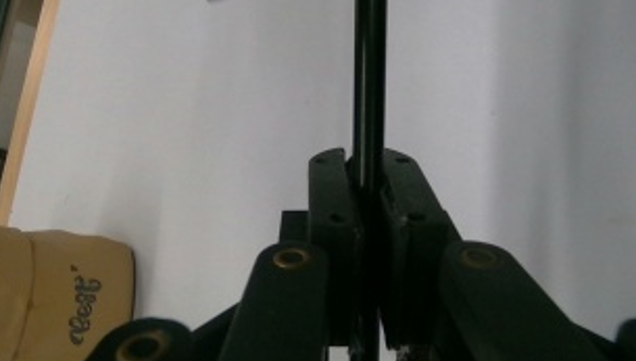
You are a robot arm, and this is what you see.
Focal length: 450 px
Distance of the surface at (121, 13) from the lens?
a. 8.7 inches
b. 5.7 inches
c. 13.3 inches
c. 13.3 inches
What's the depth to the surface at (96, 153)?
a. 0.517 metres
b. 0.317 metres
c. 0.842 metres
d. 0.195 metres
b. 0.317 metres
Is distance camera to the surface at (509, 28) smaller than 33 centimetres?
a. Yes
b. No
a. Yes
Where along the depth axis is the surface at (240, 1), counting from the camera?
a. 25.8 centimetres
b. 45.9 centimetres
a. 25.8 centimetres
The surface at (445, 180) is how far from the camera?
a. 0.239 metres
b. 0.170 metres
b. 0.170 metres
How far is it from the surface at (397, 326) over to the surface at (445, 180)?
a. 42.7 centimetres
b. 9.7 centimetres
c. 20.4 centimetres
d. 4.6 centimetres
b. 9.7 centimetres
